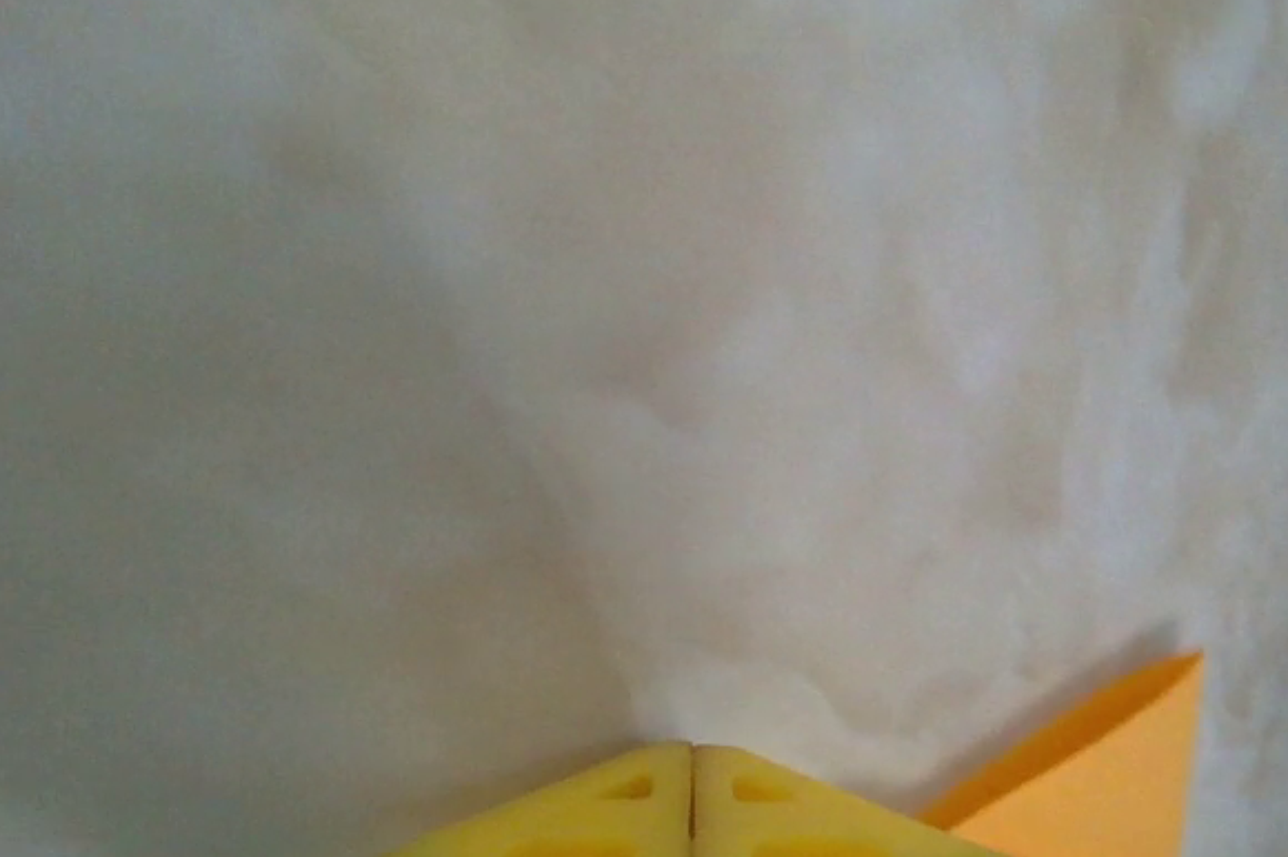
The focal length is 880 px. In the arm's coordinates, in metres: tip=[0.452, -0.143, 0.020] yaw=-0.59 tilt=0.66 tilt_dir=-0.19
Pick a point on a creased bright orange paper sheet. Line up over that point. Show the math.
Creased bright orange paper sheet: pixel (1084, 804)
Where the gripper would land: (679, 775)
Error right in the picture ≈ 0.074 m
Error up in the picture ≈ -0.028 m
Picture right, in the arm's axes = (cos(yaw), sin(yaw)) = (cos(-0.59), sin(-0.59)) = (0.831, -0.556)
Picture up, in the arm's axes = (-sin(yaw), cos(yaw)) = (0.556, 0.831)
Move = error right × picture right + error up × picture up = 0.074 × (0.831, -0.556) + (-0.028) × (0.556, 0.831) = (0.046, -0.064) m
Target = tip + move = (0.452, -0.143) + (0.046, -0.064) = (0.498, -0.207) m
Distance to move = √(0.046² + (-0.064)²) = 0.079 m
Lined up to begin with (within 0.02 m)? 0.079 ≥ 0.02, so no
